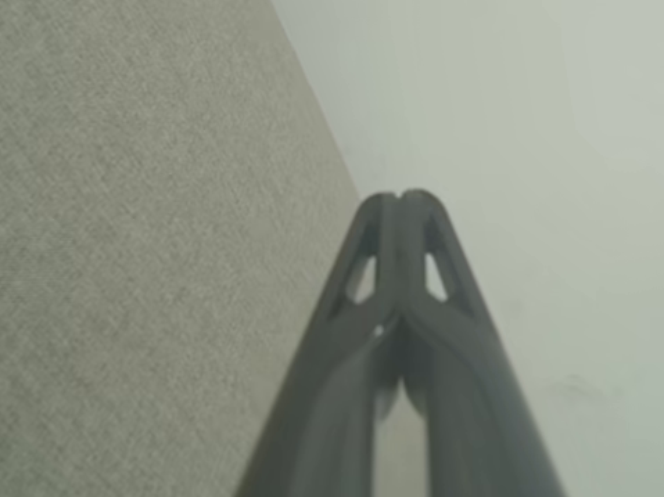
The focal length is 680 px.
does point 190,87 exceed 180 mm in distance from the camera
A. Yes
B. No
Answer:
A. Yes
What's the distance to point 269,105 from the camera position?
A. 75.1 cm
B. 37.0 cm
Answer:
B. 37.0 cm
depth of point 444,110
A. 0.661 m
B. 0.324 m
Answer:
A. 0.661 m
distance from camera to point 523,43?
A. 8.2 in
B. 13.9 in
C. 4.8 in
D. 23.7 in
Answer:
D. 23.7 in
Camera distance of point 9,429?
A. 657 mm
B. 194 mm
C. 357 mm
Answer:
B. 194 mm
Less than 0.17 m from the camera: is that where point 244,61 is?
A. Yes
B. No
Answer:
B. No
